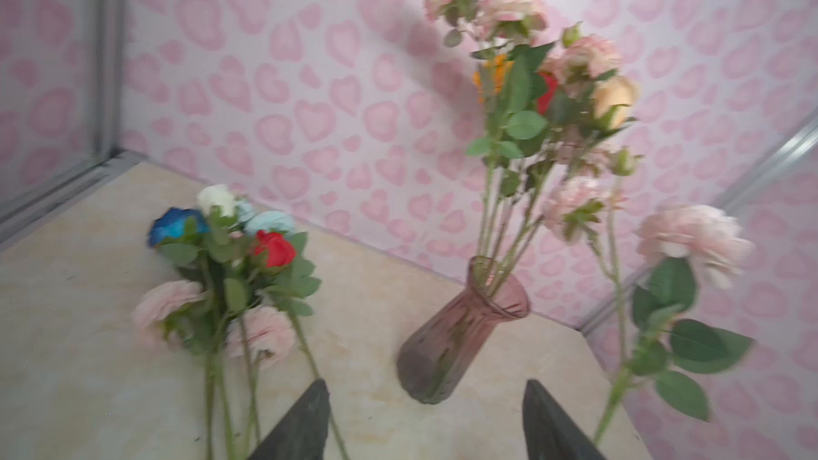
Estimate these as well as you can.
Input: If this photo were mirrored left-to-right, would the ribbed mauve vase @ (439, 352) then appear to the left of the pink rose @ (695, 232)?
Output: no
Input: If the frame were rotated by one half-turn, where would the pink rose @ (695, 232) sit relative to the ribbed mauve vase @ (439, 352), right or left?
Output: left
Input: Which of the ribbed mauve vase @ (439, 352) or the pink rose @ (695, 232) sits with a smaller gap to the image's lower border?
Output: the ribbed mauve vase
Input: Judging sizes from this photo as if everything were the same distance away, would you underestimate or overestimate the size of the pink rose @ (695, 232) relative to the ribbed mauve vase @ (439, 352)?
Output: overestimate
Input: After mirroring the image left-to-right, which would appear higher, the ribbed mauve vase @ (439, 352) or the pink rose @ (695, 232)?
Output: the pink rose
